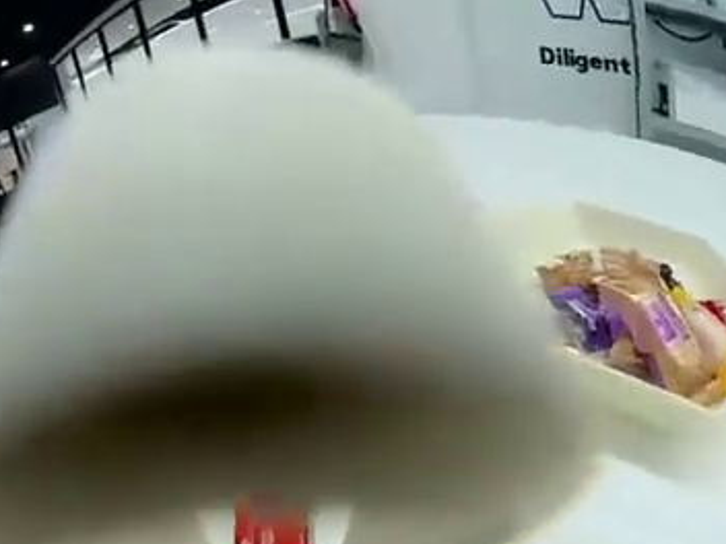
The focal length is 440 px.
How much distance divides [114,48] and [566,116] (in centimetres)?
482.2

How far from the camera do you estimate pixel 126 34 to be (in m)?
3.96

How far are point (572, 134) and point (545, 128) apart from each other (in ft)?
0.24

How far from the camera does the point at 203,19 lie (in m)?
3.45

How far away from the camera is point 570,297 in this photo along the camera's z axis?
0.751ft

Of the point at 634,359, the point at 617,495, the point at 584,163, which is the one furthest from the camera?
the point at 584,163

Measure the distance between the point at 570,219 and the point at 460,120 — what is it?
724 millimetres

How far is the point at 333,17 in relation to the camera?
7.183 feet

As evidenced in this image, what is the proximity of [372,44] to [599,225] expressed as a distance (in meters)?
2.40

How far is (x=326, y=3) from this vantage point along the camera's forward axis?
2175 mm

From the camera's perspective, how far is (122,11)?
3804 mm

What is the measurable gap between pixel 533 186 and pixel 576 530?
427mm

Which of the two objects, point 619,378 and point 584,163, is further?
point 584,163

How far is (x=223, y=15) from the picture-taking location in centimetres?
334.4

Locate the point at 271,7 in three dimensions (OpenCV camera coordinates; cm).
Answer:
(-62.2, -226.3, 311.8)

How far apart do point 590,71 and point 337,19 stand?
1418 millimetres

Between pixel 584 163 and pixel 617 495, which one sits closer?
pixel 617 495

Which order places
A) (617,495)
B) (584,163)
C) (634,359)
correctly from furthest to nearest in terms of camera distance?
1. (584,163)
2. (634,359)
3. (617,495)

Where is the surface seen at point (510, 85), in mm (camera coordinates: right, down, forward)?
(884, -1091, 2263)

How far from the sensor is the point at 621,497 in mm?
142

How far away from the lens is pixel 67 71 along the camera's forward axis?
4.61 metres

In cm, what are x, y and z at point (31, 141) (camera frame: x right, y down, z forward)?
(-336.1, -159.9, 351.0)
